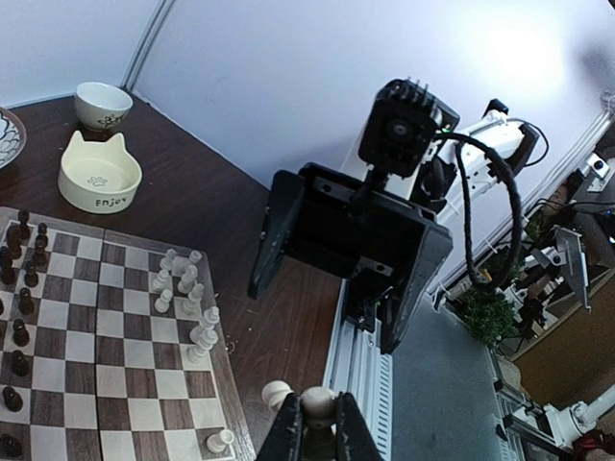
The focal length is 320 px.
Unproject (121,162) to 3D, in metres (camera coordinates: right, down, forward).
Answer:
(-0.311, -0.124, 0.445)

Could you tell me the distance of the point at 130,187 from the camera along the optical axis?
43.1cm

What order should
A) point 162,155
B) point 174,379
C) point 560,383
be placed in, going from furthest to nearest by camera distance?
point 560,383 > point 162,155 > point 174,379

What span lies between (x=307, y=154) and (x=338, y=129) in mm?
95

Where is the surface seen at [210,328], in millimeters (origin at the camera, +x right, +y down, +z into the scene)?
(-106, 90, 307)

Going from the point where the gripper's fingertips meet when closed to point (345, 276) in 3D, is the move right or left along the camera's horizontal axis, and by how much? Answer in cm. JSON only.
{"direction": "right", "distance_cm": 2.0}

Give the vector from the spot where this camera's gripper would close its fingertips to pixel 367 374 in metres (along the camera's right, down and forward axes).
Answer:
(0.080, 0.157, 0.380)

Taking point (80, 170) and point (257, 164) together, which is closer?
point (80, 170)

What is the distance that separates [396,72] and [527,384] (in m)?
2.673

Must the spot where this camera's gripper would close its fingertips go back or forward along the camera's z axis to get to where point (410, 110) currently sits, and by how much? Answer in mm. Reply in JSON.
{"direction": "forward", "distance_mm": 53}

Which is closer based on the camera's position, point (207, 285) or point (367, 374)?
point (207, 285)

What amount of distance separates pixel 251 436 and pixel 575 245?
0.786m

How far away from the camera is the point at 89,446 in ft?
0.573

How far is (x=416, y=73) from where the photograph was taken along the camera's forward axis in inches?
24.49

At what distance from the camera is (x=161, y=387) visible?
256 millimetres

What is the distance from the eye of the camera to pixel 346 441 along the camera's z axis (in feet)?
0.216

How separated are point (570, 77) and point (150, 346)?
0.951 m

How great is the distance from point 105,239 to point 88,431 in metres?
0.222

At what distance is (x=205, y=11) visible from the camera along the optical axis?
0.619 m

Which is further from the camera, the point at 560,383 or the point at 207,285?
the point at 560,383

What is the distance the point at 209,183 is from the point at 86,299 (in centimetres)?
37.5

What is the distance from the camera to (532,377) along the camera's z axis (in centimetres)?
210.1

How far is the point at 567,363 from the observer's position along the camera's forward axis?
189.6cm

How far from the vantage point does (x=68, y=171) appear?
36.8cm

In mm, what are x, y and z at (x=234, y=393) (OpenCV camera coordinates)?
(-83, 157, 300)

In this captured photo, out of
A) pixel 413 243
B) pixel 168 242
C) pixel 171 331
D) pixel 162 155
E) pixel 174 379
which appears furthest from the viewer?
pixel 162 155

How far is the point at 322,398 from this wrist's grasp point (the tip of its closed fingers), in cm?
0.9
